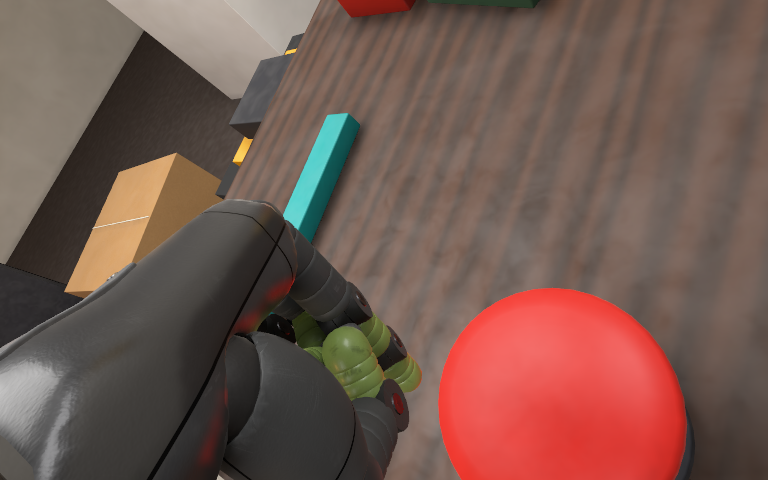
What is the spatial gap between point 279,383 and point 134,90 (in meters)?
4.33

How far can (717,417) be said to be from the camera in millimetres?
248

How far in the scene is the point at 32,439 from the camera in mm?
62

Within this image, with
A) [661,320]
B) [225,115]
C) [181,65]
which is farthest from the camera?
[181,65]

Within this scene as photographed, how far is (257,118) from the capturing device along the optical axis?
0.82m

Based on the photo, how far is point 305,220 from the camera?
483 millimetres

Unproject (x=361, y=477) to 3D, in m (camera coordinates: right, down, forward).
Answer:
(-0.005, 0.056, 0.111)

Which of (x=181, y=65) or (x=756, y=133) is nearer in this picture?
(x=756, y=133)

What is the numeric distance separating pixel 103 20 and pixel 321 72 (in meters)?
4.52

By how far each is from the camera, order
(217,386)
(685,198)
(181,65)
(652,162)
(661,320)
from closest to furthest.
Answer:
1. (217,386)
2. (661,320)
3. (685,198)
4. (652,162)
5. (181,65)

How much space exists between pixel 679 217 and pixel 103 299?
0.32 m

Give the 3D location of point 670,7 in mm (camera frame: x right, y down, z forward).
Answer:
(225, -182, 368)

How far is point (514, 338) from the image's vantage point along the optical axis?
21.7 cm

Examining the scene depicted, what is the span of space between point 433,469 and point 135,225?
66.83 inches

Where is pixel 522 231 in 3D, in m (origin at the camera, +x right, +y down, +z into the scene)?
(0.106, -0.007, 0.359)

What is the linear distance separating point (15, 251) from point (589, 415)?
467.2 cm

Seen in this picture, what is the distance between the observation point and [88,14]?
400.0cm

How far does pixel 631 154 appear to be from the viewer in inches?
13.21

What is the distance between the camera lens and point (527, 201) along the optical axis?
1.206ft

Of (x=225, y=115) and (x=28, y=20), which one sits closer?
(x=225, y=115)

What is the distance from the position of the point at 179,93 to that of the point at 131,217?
1.71m

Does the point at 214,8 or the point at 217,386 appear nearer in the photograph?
the point at 217,386

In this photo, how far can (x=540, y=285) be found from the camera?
1.093ft
